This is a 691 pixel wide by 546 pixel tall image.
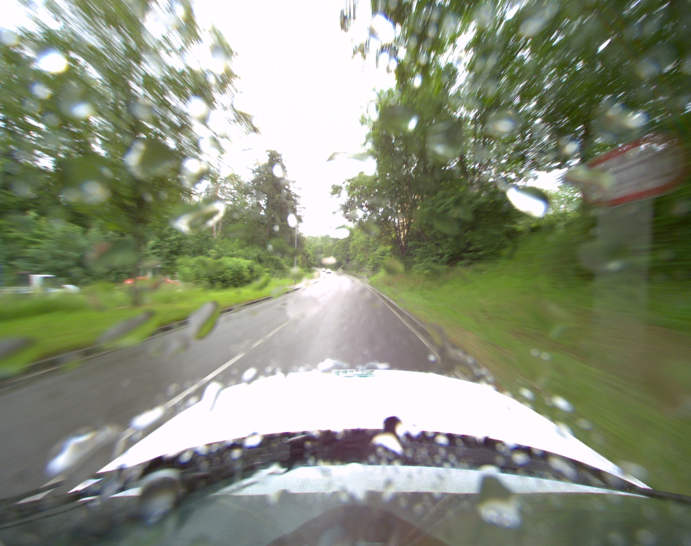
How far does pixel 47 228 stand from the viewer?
2440 cm

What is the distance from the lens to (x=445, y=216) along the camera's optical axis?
14989 mm

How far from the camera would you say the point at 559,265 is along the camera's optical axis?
8.65 m

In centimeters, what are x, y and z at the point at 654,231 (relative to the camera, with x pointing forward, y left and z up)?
(600, -705, 93)

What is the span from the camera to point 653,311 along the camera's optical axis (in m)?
5.16

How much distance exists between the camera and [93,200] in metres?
9.05

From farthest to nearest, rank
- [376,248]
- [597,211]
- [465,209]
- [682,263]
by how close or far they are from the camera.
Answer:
1. [376,248]
2. [465,209]
3. [597,211]
4. [682,263]

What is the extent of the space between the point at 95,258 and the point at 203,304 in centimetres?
2506

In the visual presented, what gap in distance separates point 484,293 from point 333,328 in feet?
22.9

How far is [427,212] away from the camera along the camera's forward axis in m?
16.5

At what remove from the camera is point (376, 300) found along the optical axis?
43.6 ft

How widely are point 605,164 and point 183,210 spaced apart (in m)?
12.3

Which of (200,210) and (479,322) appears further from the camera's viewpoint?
(200,210)

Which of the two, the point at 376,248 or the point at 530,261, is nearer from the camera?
the point at 530,261

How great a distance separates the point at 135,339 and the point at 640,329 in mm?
10679

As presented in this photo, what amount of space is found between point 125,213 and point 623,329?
15465 mm

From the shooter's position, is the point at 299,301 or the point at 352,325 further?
the point at 299,301

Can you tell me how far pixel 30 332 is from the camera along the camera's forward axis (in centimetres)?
527

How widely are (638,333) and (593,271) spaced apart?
328cm

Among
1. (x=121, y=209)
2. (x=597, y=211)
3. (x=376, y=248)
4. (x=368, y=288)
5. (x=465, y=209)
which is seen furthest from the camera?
(x=376, y=248)

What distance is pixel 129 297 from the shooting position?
9.76 meters

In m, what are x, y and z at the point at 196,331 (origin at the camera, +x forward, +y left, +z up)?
(6.96, 4.14, -1.59)

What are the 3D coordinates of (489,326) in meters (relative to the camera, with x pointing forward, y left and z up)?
(6.56, -3.54, -1.37)
